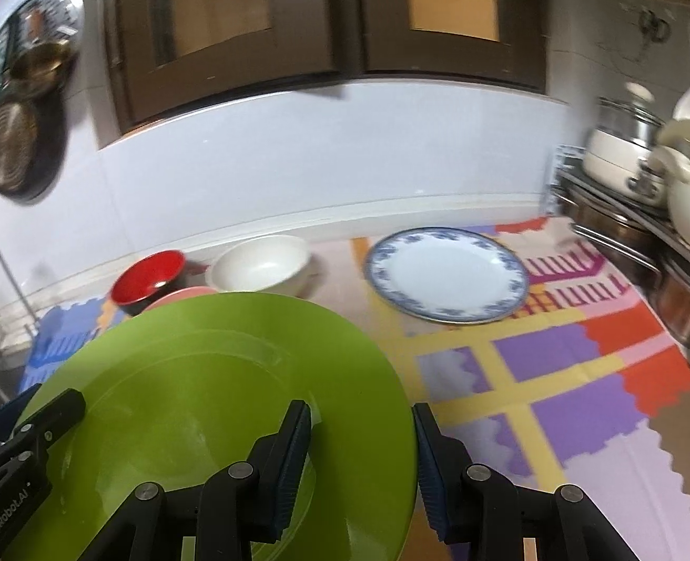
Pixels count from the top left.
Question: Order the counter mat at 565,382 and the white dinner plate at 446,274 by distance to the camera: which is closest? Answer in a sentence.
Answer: Out of the counter mat at 565,382 and the white dinner plate at 446,274, closest to the camera is the counter mat.

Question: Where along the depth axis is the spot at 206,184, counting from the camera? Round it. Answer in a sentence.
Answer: The spot at 206,184 appears at a camera distance of 17 inches.

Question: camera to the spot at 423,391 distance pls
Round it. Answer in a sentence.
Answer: From the lens, the spot at 423,391 is about 11 inches away.

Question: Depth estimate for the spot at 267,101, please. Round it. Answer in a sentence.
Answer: The camera's distance to the spot at 267,101 comes out to 15 inches.

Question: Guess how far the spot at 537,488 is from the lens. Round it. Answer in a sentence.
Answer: The distance from the camera to the spot at 537,488 is 7 inches.

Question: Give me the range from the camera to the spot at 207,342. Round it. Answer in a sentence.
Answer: The distance from the camera to the spot at 207,342 is 6 inches.

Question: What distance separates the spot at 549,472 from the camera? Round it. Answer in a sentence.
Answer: The estimated depth of the spot at 549,472 from the camera is 7 inches.

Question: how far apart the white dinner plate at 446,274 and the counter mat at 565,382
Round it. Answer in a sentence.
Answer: Taking depth into account, the white dinner plate at 446,274 and the counter mat at 565,382 are 8 inches apart.

